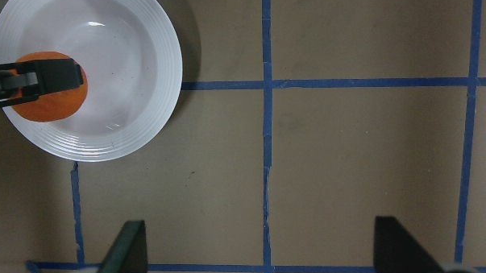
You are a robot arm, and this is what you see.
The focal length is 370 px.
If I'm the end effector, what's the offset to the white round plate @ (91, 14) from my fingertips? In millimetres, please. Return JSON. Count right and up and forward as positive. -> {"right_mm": -174, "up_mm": 122, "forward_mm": 286}
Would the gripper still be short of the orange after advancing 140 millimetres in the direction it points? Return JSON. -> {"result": true}
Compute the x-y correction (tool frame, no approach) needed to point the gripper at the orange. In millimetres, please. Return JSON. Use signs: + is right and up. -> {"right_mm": -186, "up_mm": 24}
